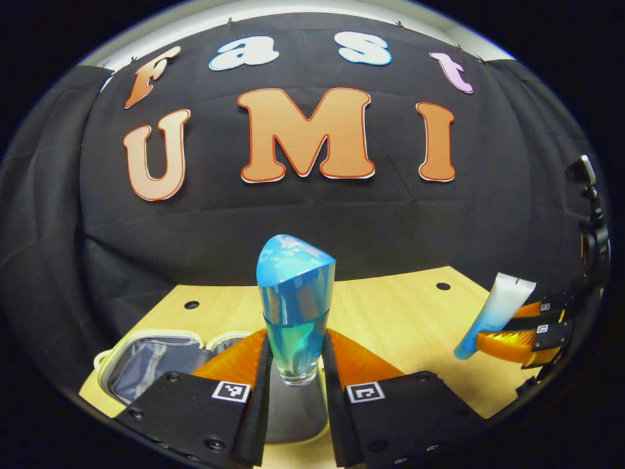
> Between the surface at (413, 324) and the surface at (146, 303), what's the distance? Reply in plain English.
Close to 104.6 cm.
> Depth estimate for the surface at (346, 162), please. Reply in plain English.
Maybe 57.5 cm.
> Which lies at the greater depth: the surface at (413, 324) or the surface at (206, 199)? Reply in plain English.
Looks like the surface at (206, 199).
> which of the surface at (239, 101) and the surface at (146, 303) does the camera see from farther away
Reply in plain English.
Looks like the surface at (146, 303).
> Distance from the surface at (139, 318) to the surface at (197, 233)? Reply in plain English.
It comes to 63.2 cm.
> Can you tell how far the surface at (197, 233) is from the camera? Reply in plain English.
Somewhere near 61.9 cm.
